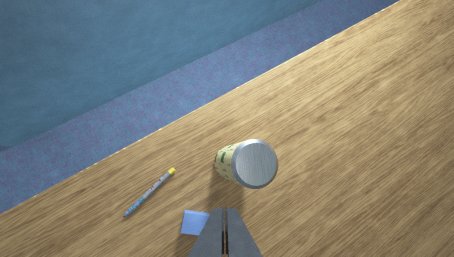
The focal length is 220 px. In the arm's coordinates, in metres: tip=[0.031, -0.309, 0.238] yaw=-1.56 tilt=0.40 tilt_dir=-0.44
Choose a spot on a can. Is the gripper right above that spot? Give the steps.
Can: at (248, 163)
Spot straight below the gripper: (201, 186)
Gap right in the picture ≈ 0.037 m
Gap up in the picture ≈ 0.037 m
Picture right, in the arm's axes = (cos(yaw), sin(yaw)) = (cos(-1.56), sin(-1.56)) = (0.011, -1.000)
Picture up, in the arm's axes = (-sin(yaw), cos(yaw)) = (1.000, 0.011)
Move = gap right * picture right + gap up * picture up = 0.037 * (0.011, -1.000) + 0.037 * (1.000, 0.011) = (0.037, -0.037) m
Goal = tip + move = (0.031, -0.309) + (0.037, -0.037) = (0.068, -0.346) m
Length of the move = sqrt(0.037^2 + (-0.037)^2) = 0.052 m
Lined up (within 0.02 m)? 0.052 >= 0.02, so no
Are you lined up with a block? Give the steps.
Block: at (193, 222)
Spot straight below the gripper: (201, 186)
Gap right in the picture ≈ -0.014 m
Gap up in the picture ≈ -0.049 m
Picture right, in the arm's axes = (cos(yaw), sin(yaw)) = (cos(-1.56), sin(-1.56)) = (0.011, -1.000)
Picture up, in the arm's axes = (-sin(yaw), cos(yaw)) = (1.000, 0.011)
Move = gap right * picture right + gap up * picture up = -0.014 * (0.011, -1.000) + (-0.049) * (1.000, 0.011) = (-0.049, 0.013) m
Goal = tip + move = (0.031, -0.309) + (-0.049, 0.013) = (-0.018, -0.296) m
Length of the move = sqrt((-0.049)^2 + 0.013^2) = 0.051 m
Lined up (within 0.02 m)? 0.051 >= 0.02, so no
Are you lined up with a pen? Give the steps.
Pen: at (150, 191)
Spot straight below the gripper: (201, 186)
Gap right in the picture ≈ -0.076 m
Gap up in the picture ≈ -0.005 m
Picture right, in the arm's axes = (cos(yaw), sin(yaw)) = (cos(-1.56), sin(-1.56)) = (0.011, -1.000)
Picture up, in the arm's axes = (-sin(yaw), cos(yaw)) = (1.000, 0.011)
Move = gap right * picture right + gap up * picture up = -0.076 * (0.011, -1.000) + (-0.005) * (1.000, 0.011) = (-0.006, 0.076) m
Goal = tip + move = (0.031, -0.309) + (-0.006, 0.076) = (0.025, -0.233) m
Length of the move = sqrt((-0.006)^2 + 0.076^2) = 0.076 m
Lined up (within 0.02 m)? 0.076 >= 0.02, so no
